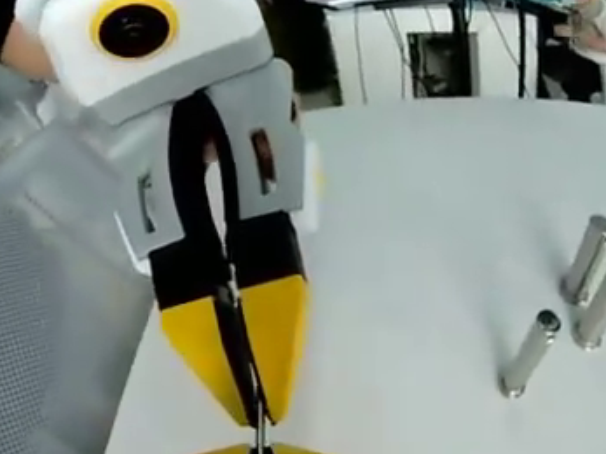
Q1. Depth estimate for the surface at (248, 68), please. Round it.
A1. Depth: 13 cm.

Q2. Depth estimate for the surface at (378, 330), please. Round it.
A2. Depth: 23 cm.

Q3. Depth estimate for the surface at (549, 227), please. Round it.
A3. Depth: 28 cm.

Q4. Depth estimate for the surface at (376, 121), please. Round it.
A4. Depth: 49 cm.

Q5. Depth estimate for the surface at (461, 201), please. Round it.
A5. Depth: 32 cm.

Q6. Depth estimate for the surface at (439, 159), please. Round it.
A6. Depth: 39 cm.

